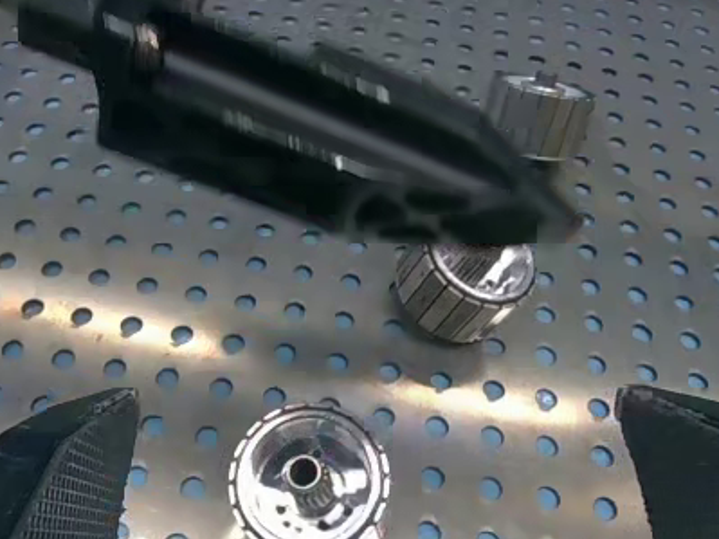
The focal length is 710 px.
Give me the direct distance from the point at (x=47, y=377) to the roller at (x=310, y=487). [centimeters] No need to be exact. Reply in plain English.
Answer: About 9 cm, straight-line.
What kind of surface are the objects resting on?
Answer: A metal sheet with rows of round holes
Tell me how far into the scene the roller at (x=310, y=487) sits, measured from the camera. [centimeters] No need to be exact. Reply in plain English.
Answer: About 16 cm.
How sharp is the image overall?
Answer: Somewhat soft and blurry
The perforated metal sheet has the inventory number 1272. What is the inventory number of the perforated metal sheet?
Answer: The perforated metal sheet's inventory number is 1272.
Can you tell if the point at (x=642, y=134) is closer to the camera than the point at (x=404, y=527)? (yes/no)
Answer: No
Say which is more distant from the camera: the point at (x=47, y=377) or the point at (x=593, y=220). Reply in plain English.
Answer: Looks like the point at (x=593, y=220).
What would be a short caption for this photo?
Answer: Shiny ridged cylinders near a robot gripper
